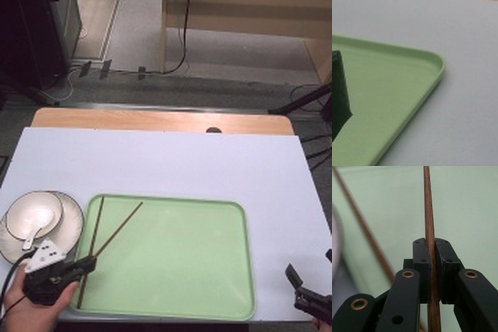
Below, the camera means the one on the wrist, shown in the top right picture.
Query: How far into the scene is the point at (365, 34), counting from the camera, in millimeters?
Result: around 404 millimeters
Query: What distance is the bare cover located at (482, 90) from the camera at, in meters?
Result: around 0.262 meters
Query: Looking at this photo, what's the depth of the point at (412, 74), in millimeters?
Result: around 296 millimeters
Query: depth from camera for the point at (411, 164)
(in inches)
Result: around 8.0 inches
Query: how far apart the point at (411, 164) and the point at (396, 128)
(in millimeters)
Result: around 30 millimeters
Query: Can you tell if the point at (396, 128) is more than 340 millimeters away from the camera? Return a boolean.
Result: false
